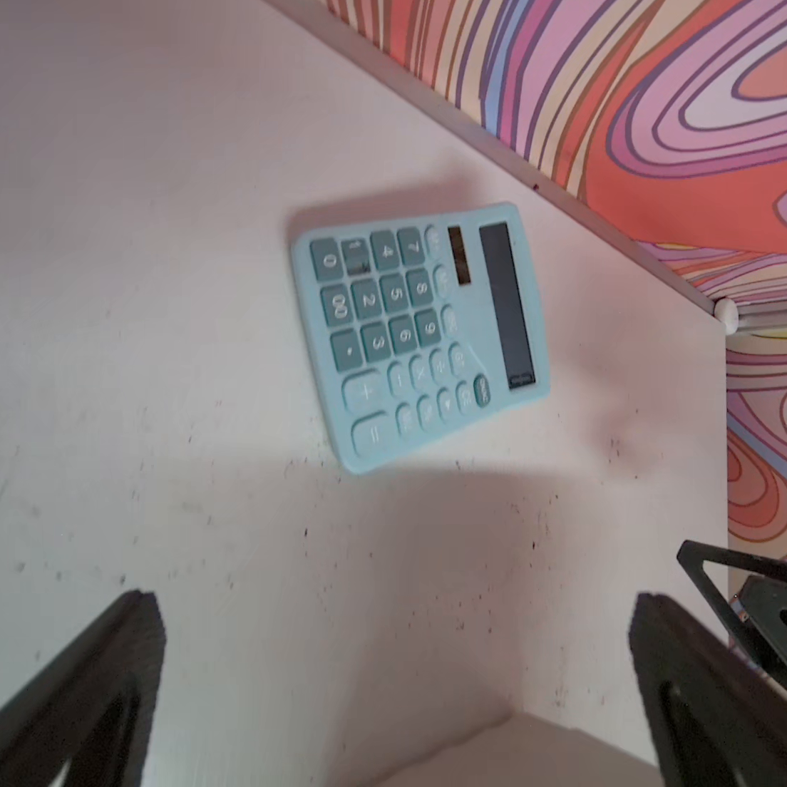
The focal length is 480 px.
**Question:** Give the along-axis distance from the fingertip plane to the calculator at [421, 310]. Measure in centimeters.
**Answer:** 19 cm

